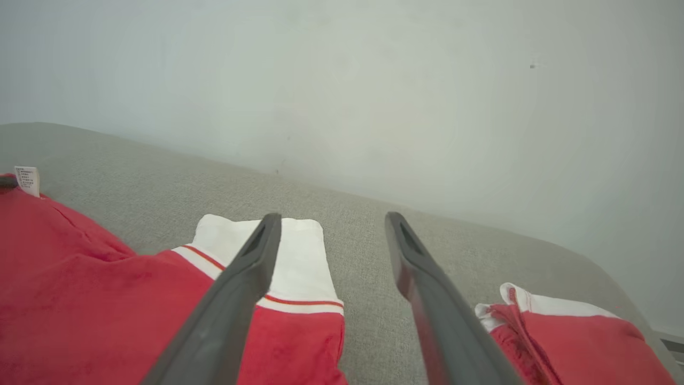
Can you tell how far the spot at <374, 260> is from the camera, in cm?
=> about 26.6 centimetres
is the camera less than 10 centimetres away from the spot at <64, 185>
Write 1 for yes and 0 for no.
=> 0
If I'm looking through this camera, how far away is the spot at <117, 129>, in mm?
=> about 602 millimetres
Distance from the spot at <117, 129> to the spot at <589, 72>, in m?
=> about 0.915 metres
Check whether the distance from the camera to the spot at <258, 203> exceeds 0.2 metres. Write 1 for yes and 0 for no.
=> 1
